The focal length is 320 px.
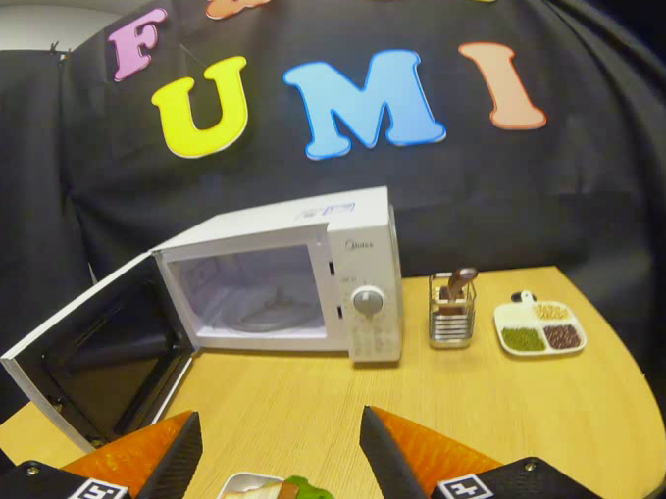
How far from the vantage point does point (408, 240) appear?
0.784m

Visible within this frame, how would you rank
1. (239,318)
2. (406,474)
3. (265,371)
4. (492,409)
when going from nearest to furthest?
(406,474), (492,409), (265,371), (239,318)

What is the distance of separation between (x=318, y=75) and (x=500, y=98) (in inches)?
18.25

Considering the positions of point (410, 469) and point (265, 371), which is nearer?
point (410, 469)

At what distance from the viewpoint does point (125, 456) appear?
72 millimetres

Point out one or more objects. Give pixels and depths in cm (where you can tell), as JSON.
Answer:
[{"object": "small white tray", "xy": [252, 480], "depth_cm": 25.1}, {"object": "microwave", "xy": [286, 278]}, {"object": "sectioned dish", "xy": [537, 325], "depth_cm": 47.5}, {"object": "metal utensil holder", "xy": [451, 309], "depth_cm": 51.0}]

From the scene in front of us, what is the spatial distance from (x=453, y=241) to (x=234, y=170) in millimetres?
605

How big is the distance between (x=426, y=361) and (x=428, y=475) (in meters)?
0.420

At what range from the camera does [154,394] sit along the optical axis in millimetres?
362

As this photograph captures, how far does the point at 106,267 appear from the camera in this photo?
88.1cm

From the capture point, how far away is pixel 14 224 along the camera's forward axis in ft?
2.572

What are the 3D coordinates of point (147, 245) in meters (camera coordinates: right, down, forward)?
(-0.581, -0.027, 0.872)

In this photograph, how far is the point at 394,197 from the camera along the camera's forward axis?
2.494ft

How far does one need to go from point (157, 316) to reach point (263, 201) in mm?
467

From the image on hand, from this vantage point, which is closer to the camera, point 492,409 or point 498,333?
point 492,409

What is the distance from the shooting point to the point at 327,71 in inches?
27.04

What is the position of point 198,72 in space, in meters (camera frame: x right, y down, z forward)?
(-0.351, -0.601, 0.719)

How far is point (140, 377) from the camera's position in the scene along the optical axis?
361 mm
